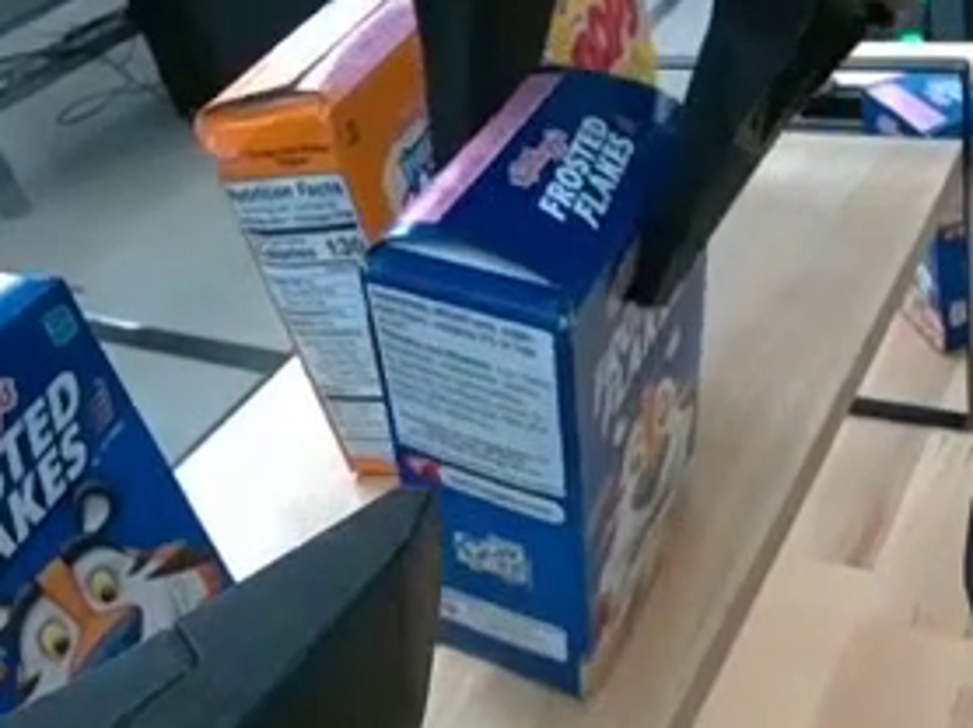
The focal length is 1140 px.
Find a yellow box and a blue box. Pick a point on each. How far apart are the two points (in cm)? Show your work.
Yellow box: pixel (316, 127), depth ≈ 27.0 cm
Blue box: pixel (533, 369), depth ≈ 20.3 cm
Offset across the image ≈ 8.0 cm
Depth offset = 27.0 − 20.3 = 6.7 cm
Total distance = √(offset across the image² + depth offset²) = √(8.0² + 6.7²) = 10.4 cm
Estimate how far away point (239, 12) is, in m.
3.261
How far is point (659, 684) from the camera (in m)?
0.265
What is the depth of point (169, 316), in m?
2.517
